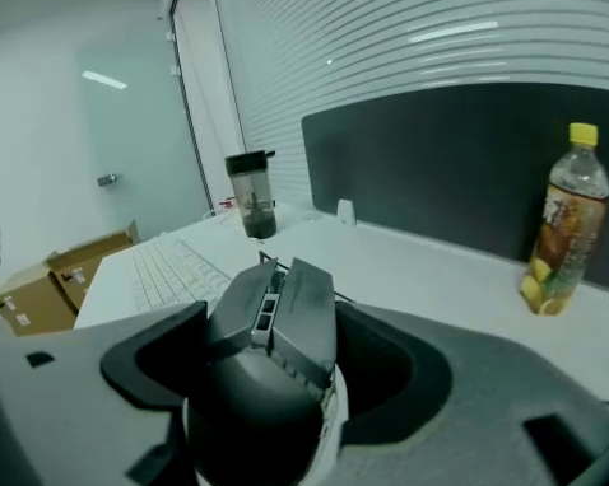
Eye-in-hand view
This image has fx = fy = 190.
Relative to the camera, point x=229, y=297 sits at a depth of 10 centimeters.
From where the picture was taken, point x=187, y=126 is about 120 centimeters away.
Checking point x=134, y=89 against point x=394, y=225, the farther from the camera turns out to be point x=134, y=89.
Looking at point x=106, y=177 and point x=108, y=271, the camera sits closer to point x=108, y=271.
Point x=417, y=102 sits 23 centimeters from the camera.
